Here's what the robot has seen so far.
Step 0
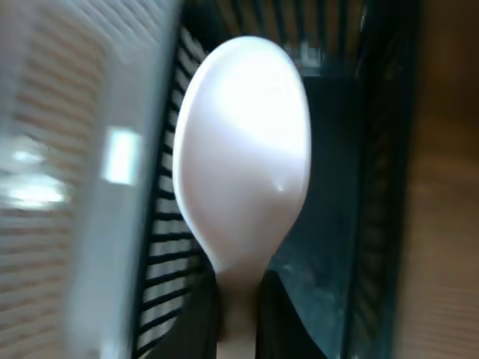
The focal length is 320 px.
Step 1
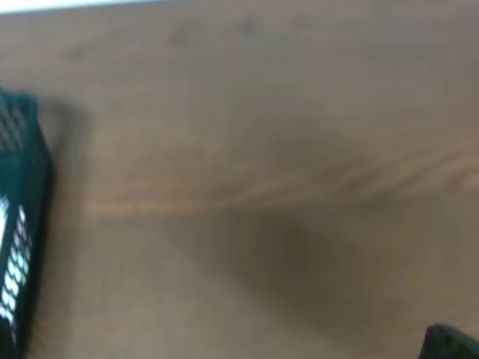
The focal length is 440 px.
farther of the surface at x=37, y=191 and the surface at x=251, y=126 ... the surface at x=251, y=126
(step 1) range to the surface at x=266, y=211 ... 43.3 centimeters
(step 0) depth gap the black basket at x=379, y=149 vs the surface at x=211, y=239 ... 10.5 centimeters
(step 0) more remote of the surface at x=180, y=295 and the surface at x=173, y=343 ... the surface at x=180, y=295
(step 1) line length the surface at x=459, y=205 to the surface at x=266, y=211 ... 19.1 centimeters
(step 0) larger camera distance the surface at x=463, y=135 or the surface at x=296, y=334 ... the surface at x=463, y=135
